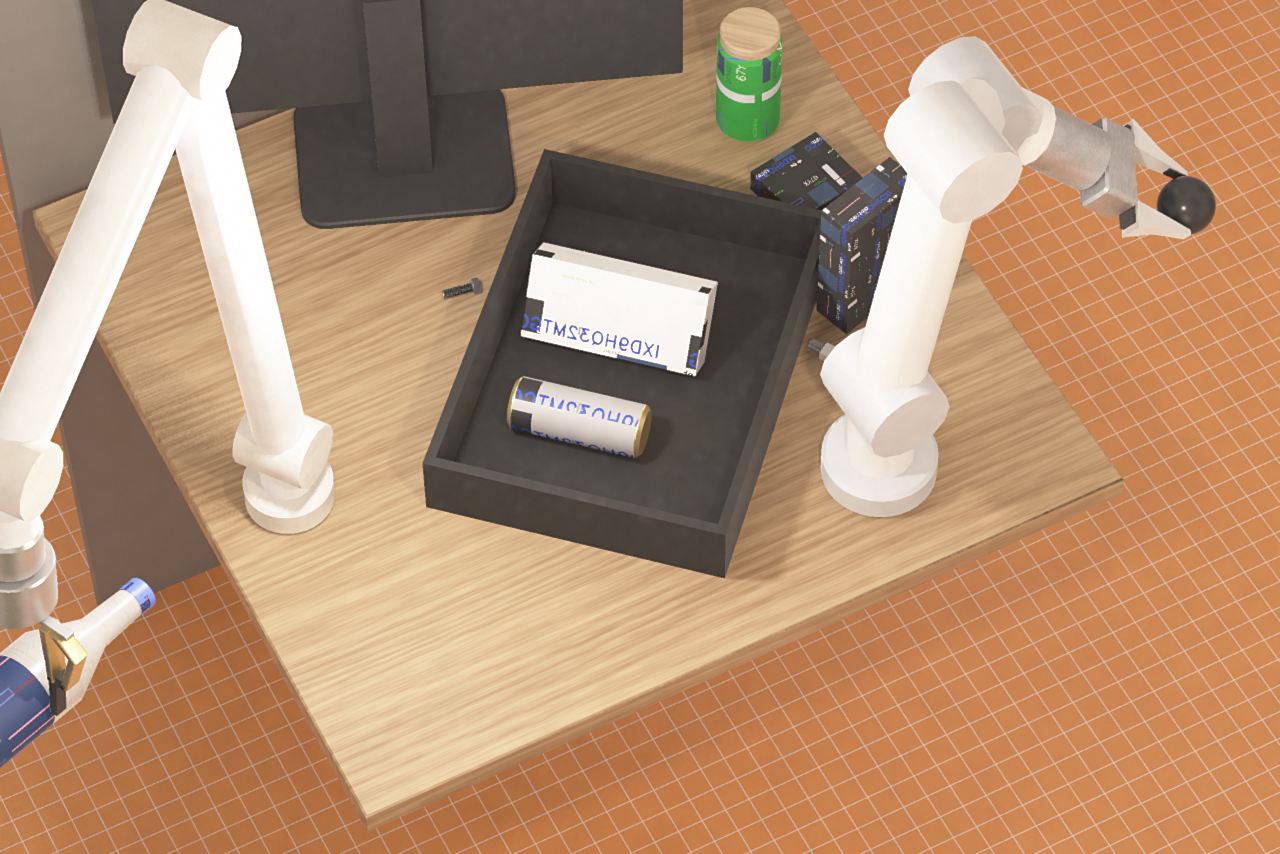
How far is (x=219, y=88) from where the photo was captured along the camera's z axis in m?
3.317

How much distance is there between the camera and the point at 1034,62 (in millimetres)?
5293

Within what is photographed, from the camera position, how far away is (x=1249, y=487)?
490.8cm

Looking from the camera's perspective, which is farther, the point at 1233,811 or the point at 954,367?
the point at 1233,811

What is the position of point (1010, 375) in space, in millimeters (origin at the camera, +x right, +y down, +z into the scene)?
(367, -51, 4029)

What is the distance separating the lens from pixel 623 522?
3.865m

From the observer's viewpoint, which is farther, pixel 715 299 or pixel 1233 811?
pixel 1233 811

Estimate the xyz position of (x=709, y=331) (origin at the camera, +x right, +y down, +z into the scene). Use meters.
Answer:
(0.069, -0.095, 4.059)

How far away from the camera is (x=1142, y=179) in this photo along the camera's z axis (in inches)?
203.95

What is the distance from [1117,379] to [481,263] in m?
1.165

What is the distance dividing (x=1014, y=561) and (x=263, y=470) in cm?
127.8

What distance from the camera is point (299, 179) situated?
13.663ft

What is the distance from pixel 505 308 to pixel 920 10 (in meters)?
1.458

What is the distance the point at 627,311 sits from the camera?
3994mm

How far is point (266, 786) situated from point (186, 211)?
2.697 ft

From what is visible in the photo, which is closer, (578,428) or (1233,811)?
(578,428)

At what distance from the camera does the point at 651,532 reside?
3865 mm
